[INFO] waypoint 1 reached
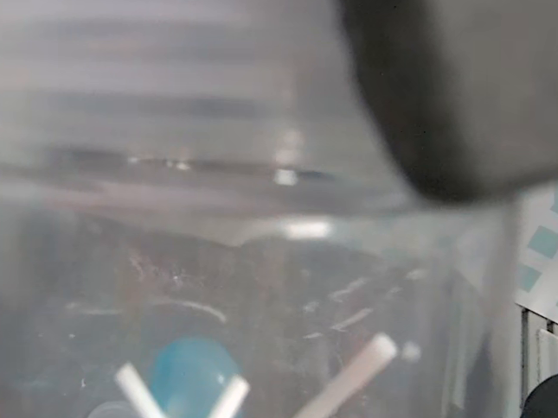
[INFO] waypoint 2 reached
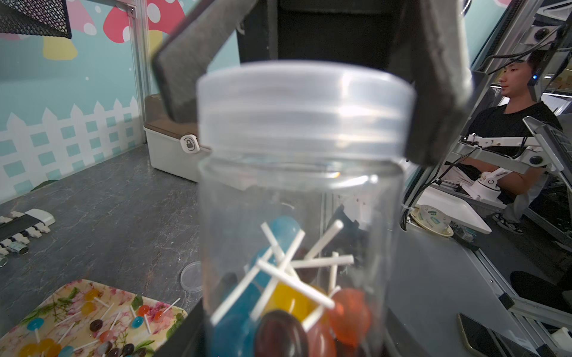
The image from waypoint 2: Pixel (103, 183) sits 54.5 cm from the camera.
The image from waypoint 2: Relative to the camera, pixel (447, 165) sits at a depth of 63.5 cm.
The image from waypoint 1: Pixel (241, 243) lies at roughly 5.4 cm from the camera.
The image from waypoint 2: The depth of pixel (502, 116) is 120.9 cm.
